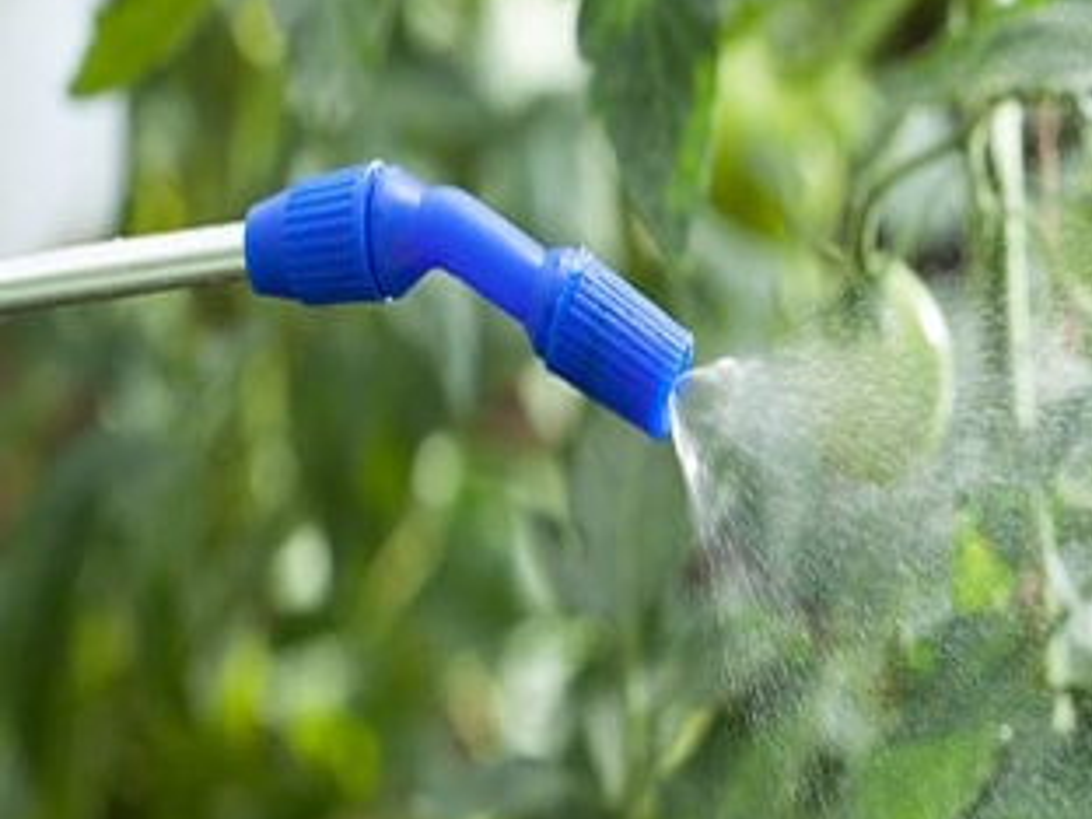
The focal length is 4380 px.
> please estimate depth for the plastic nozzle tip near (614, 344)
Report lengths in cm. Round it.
That's 79 cm.
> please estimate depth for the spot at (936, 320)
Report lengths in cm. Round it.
That's 85 cm.
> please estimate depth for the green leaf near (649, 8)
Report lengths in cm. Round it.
That's 93 cm.
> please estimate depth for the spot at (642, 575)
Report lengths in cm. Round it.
That's 102 cm.
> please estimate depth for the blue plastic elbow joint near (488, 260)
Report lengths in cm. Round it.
That's 80 cm.
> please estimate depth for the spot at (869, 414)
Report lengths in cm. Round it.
That's 83 cm.
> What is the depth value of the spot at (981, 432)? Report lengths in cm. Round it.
Estimated at 82 cm.
